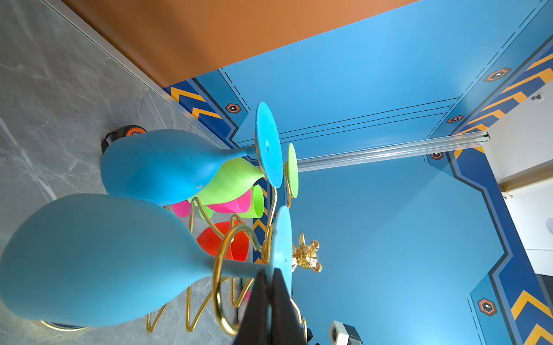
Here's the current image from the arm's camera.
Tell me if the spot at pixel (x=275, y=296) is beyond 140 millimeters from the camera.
No
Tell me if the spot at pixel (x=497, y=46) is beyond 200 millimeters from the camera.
Yes
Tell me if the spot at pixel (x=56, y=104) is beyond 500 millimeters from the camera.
No
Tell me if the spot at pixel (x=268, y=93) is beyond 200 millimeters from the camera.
Yes
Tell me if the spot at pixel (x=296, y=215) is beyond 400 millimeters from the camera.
Yes
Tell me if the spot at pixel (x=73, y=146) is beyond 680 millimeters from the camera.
No
